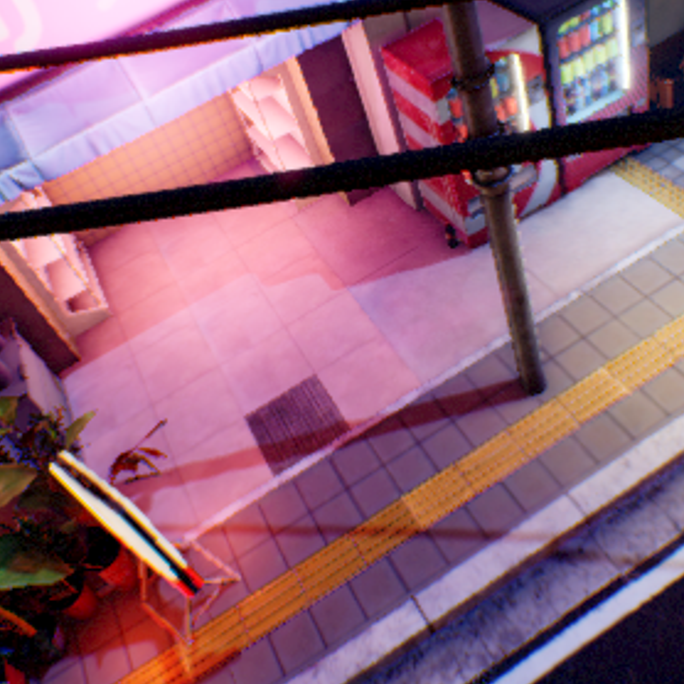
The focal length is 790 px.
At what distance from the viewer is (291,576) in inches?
252

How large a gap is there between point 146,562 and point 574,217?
507cm

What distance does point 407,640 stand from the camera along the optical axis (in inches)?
232

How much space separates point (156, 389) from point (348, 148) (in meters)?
3.23

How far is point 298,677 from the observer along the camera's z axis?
593cm

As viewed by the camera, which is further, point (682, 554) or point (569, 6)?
point (569, 6)

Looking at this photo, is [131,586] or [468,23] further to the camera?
[131,586]

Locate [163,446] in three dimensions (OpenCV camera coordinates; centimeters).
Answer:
(-166, 91, 754)

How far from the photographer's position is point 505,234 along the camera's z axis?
17.5 feet

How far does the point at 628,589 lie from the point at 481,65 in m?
3.82

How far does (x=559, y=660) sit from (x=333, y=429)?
251 cm

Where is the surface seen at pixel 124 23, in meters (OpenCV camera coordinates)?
(-1.83, -2.69, 6.26)

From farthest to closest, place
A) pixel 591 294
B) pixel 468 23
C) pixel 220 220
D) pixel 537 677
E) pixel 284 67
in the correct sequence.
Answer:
1. pixel 220 220
2. pixel 284 67
3. pixel 591 294
4. pixel 537 677
5. pixel 468 23

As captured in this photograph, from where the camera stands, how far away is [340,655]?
594 cm

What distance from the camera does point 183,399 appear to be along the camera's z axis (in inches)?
308

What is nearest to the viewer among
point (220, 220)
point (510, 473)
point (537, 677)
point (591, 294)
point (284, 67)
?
point (537, 677)

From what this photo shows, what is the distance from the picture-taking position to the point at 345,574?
6272 mm

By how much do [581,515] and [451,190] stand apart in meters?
3.11

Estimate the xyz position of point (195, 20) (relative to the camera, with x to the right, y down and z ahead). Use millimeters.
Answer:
(-1268, -2793, 6460)

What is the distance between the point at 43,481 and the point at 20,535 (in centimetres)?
50

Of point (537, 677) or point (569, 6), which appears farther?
point (569, 6)

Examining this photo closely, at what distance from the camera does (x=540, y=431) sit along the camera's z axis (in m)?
6.54

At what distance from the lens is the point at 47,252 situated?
8.25 meters
